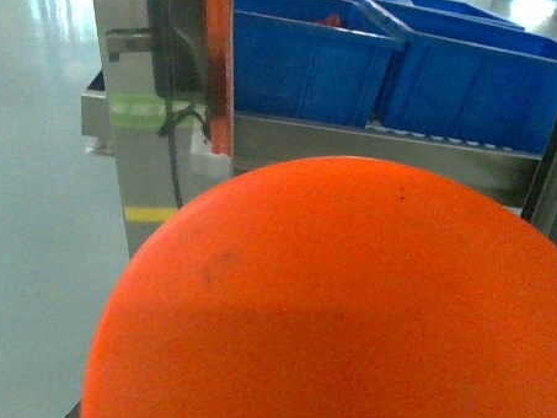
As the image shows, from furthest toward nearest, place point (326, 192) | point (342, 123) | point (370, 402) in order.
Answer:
point (342, 123)
point (326, 192)
point (370, 402)

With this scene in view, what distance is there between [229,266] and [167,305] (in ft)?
0.035

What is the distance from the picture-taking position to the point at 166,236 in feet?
0.272

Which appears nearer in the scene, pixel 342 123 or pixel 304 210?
pixel 304 210

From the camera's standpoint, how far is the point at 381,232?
80mm

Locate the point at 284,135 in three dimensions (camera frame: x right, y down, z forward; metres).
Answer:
(0.009, -0.121, 0.817)

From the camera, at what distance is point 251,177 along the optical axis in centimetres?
9.2

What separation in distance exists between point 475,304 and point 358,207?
0.023 m

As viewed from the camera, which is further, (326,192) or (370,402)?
(326,192)

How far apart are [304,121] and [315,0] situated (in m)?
0.388

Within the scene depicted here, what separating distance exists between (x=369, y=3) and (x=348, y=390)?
41.38 inches

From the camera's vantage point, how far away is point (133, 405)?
2.52 inches

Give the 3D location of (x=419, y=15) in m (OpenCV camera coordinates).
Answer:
(0.316, -0.437, 1.115)

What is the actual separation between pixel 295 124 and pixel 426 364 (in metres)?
0.755

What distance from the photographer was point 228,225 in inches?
3.20

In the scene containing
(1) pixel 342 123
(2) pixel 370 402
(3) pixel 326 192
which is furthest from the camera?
(1) pixel 342 123

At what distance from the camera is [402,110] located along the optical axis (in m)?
0.869

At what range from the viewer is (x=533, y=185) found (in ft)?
2.911

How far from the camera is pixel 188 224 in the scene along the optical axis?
8.3 cm

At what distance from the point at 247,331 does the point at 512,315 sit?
3.8 cm

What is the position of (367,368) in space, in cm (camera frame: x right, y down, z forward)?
(1.1, 2.1, 6.5)

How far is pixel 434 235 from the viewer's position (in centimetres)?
8.1

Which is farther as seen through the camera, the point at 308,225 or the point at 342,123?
the point at 342,123
